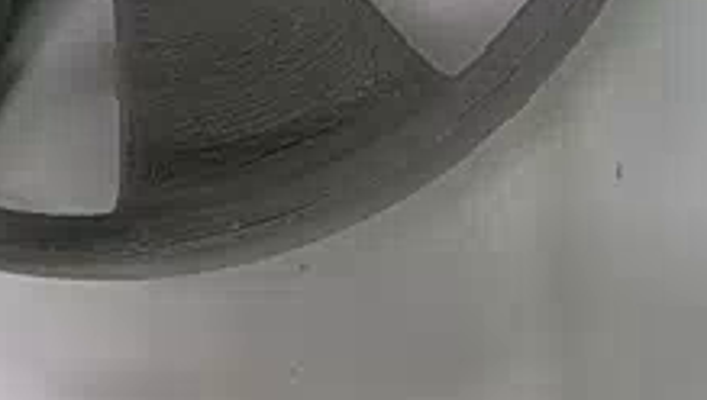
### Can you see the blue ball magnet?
no

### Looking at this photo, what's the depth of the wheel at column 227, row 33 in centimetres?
18.8 centimeters

